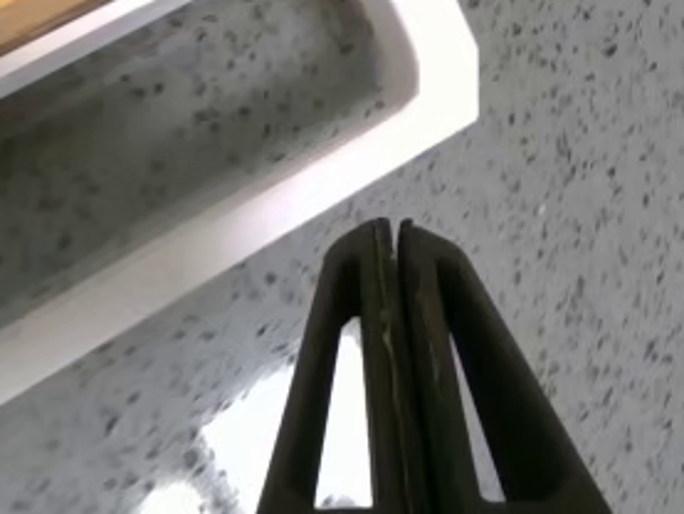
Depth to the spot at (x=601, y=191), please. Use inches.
Approx. 9.7 in.

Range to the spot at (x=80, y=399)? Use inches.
Approx. 7.8 in.

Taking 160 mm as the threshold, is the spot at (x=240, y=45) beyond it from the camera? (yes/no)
Yes.

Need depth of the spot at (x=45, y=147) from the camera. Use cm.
Approx. 19.0 cm.

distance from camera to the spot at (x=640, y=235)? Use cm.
Approx. 25.2 cm.

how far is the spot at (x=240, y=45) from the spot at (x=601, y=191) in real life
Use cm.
Approx. 11.8 cm.

